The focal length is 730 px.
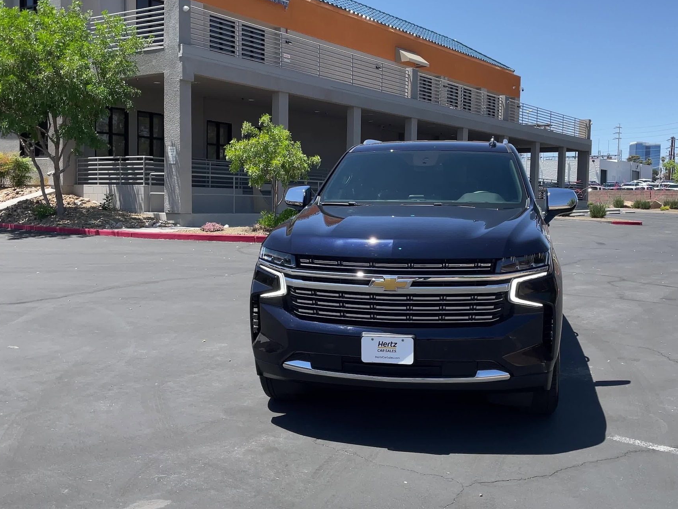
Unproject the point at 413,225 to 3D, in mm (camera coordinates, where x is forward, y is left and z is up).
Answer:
(4731, -486, 190)

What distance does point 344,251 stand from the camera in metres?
4.46

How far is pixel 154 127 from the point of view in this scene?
2808 cm

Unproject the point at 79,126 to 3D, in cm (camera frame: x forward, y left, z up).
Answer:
(2057, 711, 352)

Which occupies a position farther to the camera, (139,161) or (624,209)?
(624,209)

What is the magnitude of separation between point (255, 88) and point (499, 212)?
2066 cm

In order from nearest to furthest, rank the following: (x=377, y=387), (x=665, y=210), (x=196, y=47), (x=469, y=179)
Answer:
(x=377, y=387) → (x=469, y=179) → (x=196, y=47) → (x=665, y=210)

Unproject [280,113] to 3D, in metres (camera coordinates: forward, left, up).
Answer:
(24.75, 1.97, 4.75)

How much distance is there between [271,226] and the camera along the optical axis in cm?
2000

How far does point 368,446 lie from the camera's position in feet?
14.7

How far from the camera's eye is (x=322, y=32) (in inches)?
1282

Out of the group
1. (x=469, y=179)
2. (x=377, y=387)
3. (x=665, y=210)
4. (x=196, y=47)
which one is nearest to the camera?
(x=377, y=387)

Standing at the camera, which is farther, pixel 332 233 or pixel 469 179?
pixel 469 179

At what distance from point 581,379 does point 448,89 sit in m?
34.7

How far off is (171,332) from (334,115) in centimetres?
2771

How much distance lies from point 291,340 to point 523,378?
1430 millimetres

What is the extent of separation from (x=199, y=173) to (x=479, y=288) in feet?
66.5

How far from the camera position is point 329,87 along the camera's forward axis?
88.3 feet

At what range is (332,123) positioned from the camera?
116ft

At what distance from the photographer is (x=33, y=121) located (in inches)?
817

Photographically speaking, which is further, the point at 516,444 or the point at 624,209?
the point at 624,209

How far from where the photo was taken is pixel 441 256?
430cm

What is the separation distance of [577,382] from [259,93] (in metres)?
22.1
